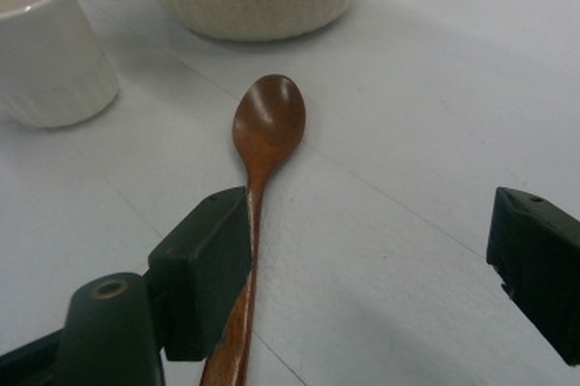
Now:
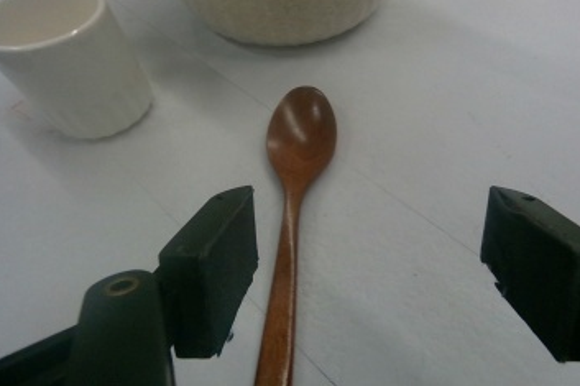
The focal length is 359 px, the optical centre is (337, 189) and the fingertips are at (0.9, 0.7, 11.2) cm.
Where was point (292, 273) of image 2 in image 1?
[252, 256]
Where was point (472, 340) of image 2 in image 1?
[445, 324]
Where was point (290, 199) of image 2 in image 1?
[253, 182]
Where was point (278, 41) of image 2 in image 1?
[251, 36]
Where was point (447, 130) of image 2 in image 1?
[420, 118]
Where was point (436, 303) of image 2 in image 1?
[407, 286]
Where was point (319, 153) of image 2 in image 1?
[287, 139]
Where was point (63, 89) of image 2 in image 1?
[16, 70]
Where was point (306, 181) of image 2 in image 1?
[272, 165]
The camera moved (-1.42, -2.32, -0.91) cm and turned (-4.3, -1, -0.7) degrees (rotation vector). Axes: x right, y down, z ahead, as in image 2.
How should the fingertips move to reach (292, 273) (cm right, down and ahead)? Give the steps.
Same point in image 1: (252, 256)
Lens distortion: small
With the camera's turn undone = (252, 256) rotated by (4.3, 1, 0.7) degrees = (259, 227)
Shift in y = 227 − 273 = -46 px
Pixels from centre = 227 − 189 = 38 px
Depth = (focal length × move down − pixels from centre × move ahead) / shift = (359 × (-2.32) − 38 × (-0.91)) / (-46) = (-832.88 − (-34.58)) / (-46) = -798.3 / (-46) = 17.4 cm
Right of the camera = (x − centre x) × depth / focal length = (292 − 337) × 17.4 / 359 = -2.2 cm
Down from the camera = (y − centre y) × depth / focal length = (273 − 189) × 17.4 / 359 = 4.1 cm
From the fingertips = (right, down, depth) − fingertips = (-2.2, 4.1, 17.4) − (0.9, 0.7, 11.2) = (-3.1, 3.4, 6.2) cm
Would the fingertips close on that exact spot? no
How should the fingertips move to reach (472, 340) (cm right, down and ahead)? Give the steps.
Same point in image 1: (445, 324)
Lens distortion: small
With the camera's turn undone = (445, 324) rotated by (4.3, 1, 0.7) degrees = (448, 296)
Shift in y = 296 − 340 = -44 px
Pixels from centre = 296 − 189 = 107 px
Depth = (focal length × move down − pixels from centre × move ahead) / shift = (359 × (-2.32) − 107 × (-0.91)) / (-44) = (-832.88 − (-97.37)) / (-44) = -735.51 / (-44) = 16.7 cm
Right of the camera = (x − centre x) × depth / focal length = (472 − 337) × 16.7 / 359 = 6.3 cm
Down from the camera = (y − centre y) × depth / focal length = (340 − 189) × 16.7 / 359 = 7.0 cm
From the fingertips = (right, down, depth) − fingertips = (6.3, 7.0, 16.7) − (0.9, 0.7, 11.2) = (5.4, 6.3, 5.5) cm
Would the fingertips close on that exact spot? no
